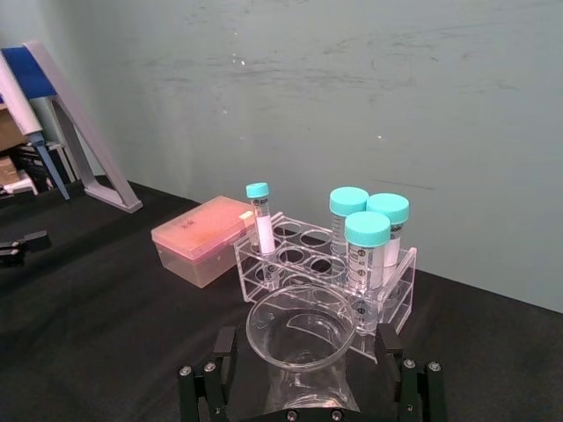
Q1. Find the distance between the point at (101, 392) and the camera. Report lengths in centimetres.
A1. I'd estimate 29.6 cm.

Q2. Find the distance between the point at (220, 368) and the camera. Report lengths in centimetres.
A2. I'd estimate 13.1 cm.

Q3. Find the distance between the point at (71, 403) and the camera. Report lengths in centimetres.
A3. I'd estimate 29.1 cm.

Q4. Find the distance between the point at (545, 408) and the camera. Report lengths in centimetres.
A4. I'd estimate 25.2 cm.

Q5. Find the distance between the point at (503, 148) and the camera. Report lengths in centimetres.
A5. I'd estimate 53.3 cm.

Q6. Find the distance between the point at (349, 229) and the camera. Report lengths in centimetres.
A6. I'd estimate 26.0 cm.

